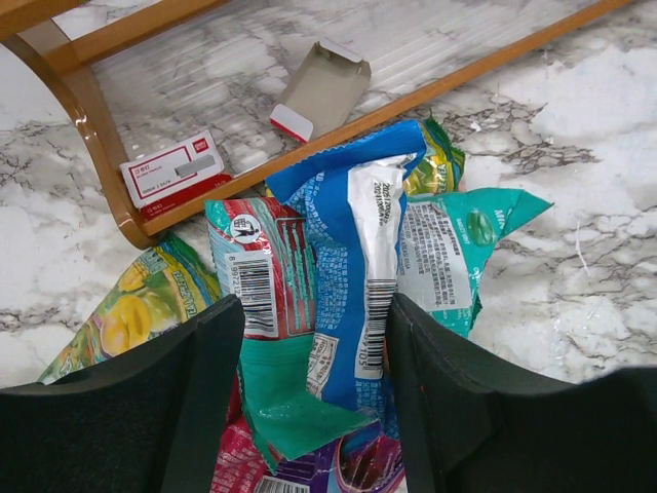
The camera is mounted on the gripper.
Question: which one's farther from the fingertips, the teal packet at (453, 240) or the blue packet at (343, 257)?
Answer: The teal packet

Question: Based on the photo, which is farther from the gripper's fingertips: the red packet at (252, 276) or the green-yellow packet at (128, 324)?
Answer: The green-yellow packet

